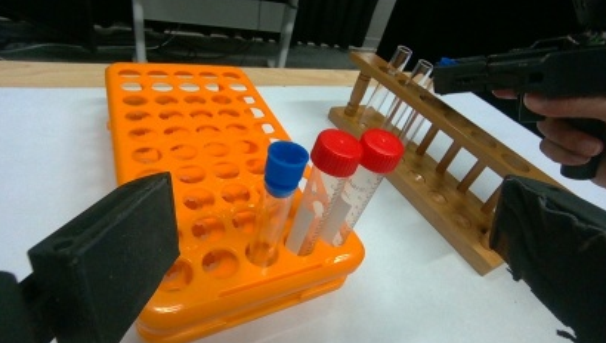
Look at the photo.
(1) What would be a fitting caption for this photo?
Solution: Grippers at work around test tube racks on a white tabletop.
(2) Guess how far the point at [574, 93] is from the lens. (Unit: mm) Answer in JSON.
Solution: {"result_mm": 214}
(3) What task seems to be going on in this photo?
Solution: Test tubes seem to be being handled or moved between racks using grippers.
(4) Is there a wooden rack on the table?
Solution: Yes, a wooden rack stands on the table.
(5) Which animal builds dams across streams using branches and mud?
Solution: The beaver builds dams across streams.
